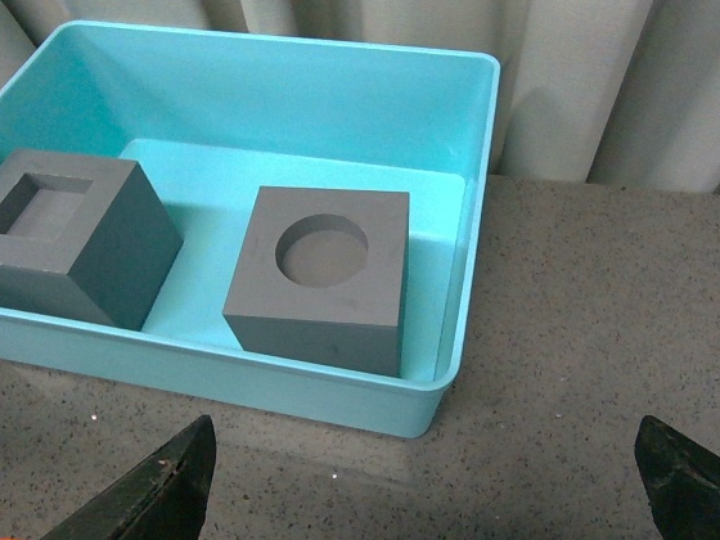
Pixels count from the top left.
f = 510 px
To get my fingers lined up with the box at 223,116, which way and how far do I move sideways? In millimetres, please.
Approximately 131 millimetres to the left.
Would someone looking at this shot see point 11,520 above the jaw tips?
No.
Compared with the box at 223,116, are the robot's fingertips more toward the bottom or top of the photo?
The robot's fingertips are nearer the bottom of the photo than the box at 223,116.
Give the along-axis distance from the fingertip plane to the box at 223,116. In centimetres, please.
36.0 centimetres or so.
